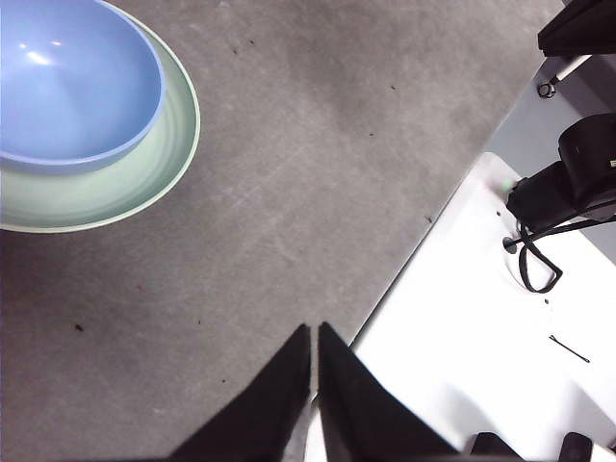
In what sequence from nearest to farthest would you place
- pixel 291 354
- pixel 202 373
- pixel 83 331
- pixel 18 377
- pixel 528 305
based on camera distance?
pixel 291 354 < pixel 18 377 < pixel 83 331 < pixel 202 373 < pixel 528 305

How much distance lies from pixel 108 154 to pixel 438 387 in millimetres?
313

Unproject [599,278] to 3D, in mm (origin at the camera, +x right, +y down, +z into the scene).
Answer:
(341, 57, 528)

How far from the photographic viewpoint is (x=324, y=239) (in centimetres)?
38.2

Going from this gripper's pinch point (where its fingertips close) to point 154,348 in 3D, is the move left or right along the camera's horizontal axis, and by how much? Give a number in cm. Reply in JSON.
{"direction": "left", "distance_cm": 10.8}

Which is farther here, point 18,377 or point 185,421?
point 185,421

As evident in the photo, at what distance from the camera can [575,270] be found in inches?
20.17

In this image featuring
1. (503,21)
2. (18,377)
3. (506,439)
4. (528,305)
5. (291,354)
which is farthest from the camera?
(503,21)

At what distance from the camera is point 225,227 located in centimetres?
34.6

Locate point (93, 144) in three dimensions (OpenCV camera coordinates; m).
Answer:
(-0.155, -0.061, 0.309)

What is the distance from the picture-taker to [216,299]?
1.054 feet

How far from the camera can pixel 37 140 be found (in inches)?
11.57

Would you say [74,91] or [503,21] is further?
[503,21]

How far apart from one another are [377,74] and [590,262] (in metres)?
0.341

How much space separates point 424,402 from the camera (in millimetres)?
363

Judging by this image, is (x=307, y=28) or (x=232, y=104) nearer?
(x=232, y=104)

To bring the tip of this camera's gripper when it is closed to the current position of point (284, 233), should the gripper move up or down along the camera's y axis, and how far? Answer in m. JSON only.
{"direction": "up", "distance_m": 0.028}

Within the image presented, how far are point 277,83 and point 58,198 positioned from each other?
227 millimetres

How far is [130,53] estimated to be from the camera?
31.6 centimetres

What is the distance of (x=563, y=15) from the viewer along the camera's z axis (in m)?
0.266

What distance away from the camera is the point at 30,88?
12.04 inches

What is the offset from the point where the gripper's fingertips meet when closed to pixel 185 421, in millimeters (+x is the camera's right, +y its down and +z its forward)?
(-85, 93, 160)

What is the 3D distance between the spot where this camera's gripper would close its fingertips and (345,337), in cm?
23.9

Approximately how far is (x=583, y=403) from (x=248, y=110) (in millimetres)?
437

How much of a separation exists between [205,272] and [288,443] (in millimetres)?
254

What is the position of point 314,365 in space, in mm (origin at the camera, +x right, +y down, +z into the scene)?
(-1, 102, 334)

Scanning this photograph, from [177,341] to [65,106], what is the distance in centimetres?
18.4
